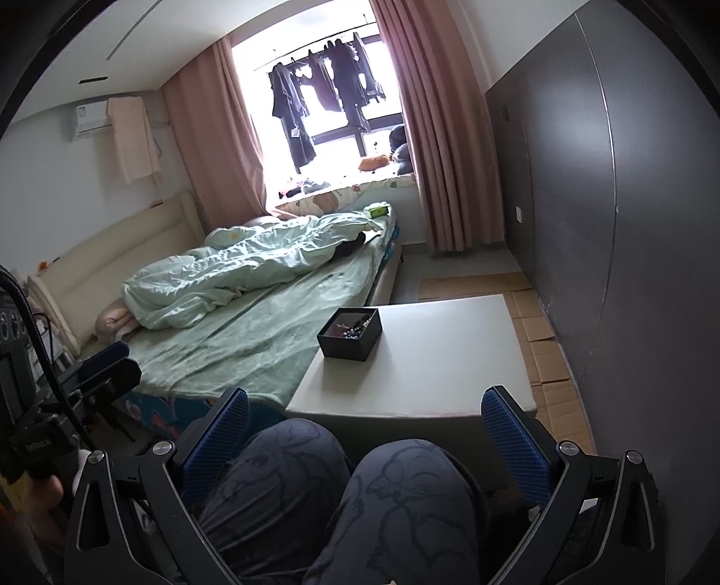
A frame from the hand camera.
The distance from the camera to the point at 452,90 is 131 centimeters.
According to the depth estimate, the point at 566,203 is 74 centimeters from the camera.
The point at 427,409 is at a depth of 41 centimeters.
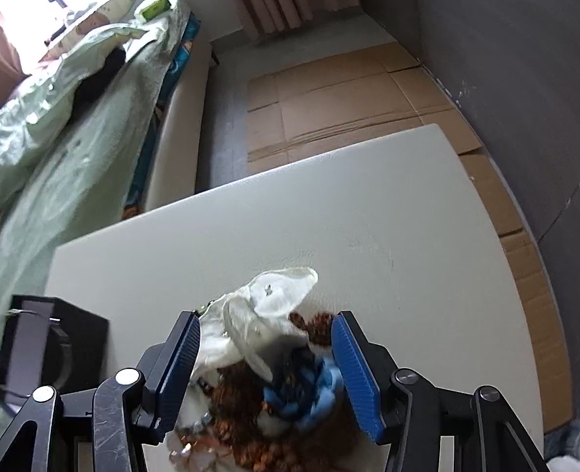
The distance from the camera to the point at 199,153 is 101 centimeters.
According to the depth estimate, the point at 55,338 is 16 centimeters from the camera.
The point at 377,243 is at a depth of 18 centimeters.
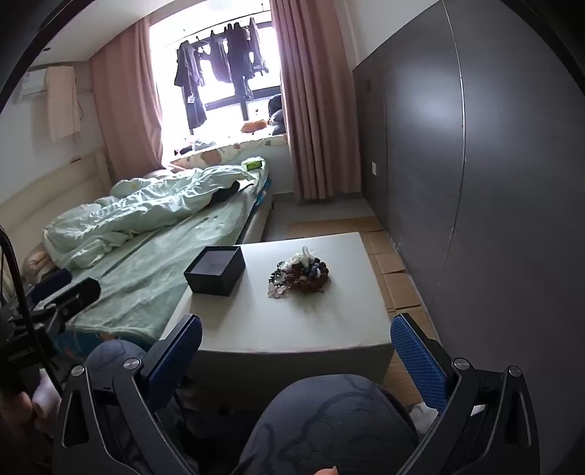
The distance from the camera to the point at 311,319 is 38 centimeters.
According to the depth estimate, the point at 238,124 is 242 centimeters from the camera.
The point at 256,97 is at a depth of 229 centimeters.
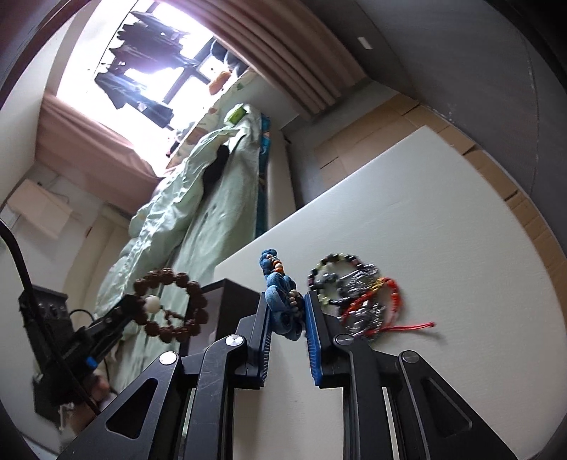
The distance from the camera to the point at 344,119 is 118 centimeters.
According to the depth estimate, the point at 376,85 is 112 centimeters from the camera.
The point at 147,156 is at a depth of 163 centimeters.
